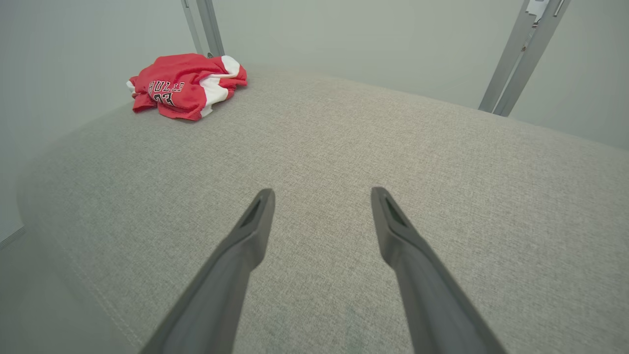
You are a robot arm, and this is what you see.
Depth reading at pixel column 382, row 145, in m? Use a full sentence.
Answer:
Relative to the camera, pixel column 382, row 145 sits at a depth of 0.295 m.
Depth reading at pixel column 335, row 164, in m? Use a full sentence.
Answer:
Relative to the camera, pixel column 335, row 164 sits at a depth of 0.272 m.
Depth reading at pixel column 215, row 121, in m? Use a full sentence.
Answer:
Relative to the camera, pixel column 215, row 121 sits at a depth of 0.353 m.
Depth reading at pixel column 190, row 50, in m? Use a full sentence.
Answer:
Relative to the camera, pixel column 190, row 50 sits at a depth of 0.880 m.
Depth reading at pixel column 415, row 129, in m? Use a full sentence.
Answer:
Relative to the camera, pixel column 415, row 129 sits at a depth of 0.321 m.
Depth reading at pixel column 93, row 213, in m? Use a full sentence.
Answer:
Relative to the camera, pixel column 93, row 213 sits at a depth of 0.260 m.
